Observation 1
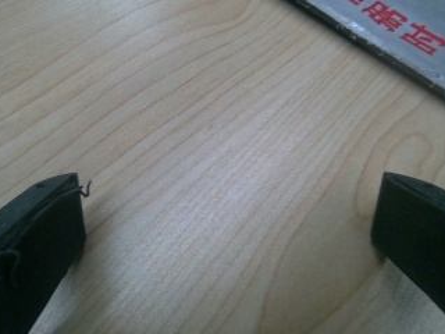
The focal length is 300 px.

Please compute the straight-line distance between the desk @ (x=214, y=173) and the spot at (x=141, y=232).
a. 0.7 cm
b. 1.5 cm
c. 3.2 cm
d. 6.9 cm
c.
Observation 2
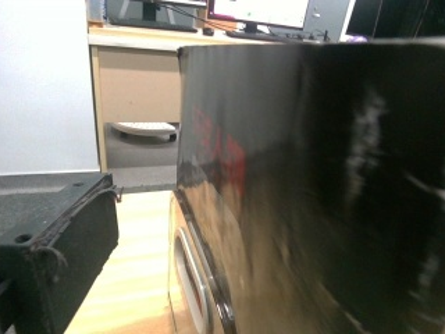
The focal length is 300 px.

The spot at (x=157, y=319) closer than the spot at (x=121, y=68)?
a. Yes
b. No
a.
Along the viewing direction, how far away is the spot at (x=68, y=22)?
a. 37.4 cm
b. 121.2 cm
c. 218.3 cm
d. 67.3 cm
b.
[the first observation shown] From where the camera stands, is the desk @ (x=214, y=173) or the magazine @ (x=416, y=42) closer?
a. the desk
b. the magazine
a.
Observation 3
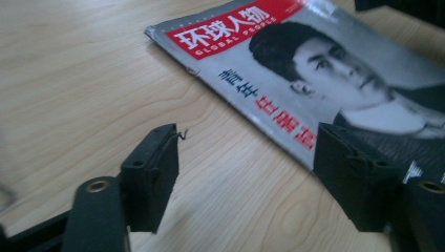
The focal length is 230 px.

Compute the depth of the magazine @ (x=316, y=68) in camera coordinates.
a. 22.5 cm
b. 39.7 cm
a.
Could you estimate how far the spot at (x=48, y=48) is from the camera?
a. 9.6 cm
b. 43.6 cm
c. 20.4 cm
c.
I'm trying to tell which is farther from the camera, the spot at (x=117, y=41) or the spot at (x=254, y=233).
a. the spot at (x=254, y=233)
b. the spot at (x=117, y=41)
b.
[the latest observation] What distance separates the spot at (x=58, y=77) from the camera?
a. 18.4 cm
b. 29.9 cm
a.
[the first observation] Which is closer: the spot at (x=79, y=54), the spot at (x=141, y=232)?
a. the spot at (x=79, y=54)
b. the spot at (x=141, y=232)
b.
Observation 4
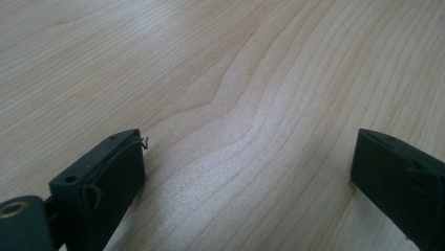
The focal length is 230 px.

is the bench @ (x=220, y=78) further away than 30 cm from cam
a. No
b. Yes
a.
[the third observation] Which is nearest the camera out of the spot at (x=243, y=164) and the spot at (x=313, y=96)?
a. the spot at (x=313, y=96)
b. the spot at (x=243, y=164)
b.
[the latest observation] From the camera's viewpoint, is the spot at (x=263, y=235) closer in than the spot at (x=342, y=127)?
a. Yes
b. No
a.
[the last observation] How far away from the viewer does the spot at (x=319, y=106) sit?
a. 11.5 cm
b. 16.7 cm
a.
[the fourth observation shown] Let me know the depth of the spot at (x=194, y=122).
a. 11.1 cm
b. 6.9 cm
a.
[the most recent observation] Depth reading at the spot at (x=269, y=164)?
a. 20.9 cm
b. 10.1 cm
b.
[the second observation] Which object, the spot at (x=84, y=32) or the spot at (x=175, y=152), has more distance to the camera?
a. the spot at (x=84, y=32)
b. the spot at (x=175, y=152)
b.
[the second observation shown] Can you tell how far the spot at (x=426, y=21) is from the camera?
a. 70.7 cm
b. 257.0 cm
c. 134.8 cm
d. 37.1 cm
c.
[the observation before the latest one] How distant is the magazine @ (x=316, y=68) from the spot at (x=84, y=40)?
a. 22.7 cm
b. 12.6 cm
a.
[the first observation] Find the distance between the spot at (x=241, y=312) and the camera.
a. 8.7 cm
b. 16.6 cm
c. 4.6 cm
a.
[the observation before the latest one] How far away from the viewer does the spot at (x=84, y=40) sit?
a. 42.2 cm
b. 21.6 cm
b.
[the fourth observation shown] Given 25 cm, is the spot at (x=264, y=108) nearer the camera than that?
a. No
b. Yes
b.
